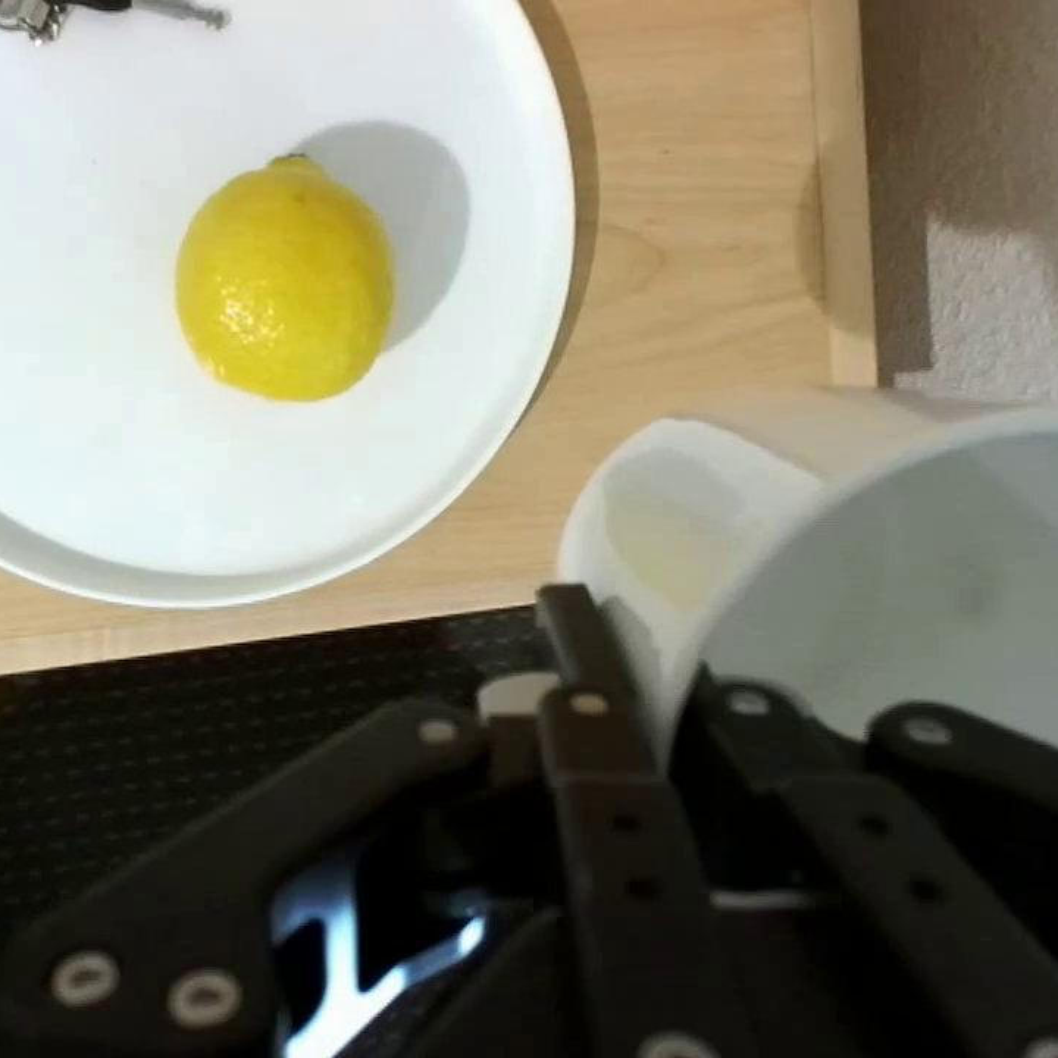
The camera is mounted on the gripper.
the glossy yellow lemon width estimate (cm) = 6.4
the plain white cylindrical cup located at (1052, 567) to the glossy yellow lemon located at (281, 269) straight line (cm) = 21.2
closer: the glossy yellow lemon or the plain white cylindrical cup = plain white cylindrical cup
